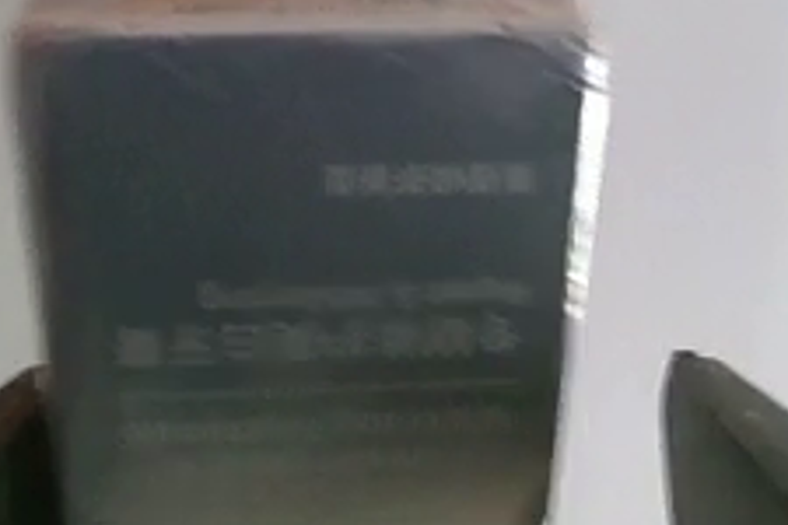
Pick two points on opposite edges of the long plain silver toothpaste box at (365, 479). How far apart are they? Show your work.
Actual size ≈ 4.0 cm
Endpoints: (64, 479), (548, 479)
Apparent size = 548 − 64 = 484 px
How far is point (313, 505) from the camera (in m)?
0.114
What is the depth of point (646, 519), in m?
0.905
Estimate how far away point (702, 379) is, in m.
0.135
